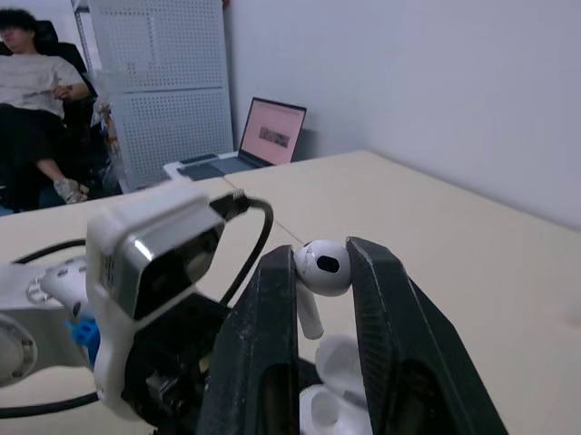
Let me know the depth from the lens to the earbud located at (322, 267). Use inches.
3.8 inches.

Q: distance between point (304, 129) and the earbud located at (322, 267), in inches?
46.8 inches.

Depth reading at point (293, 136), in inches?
44.4 inches.

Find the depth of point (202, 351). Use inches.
6.0 inches.

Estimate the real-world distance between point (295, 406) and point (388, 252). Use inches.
1.6 inches.

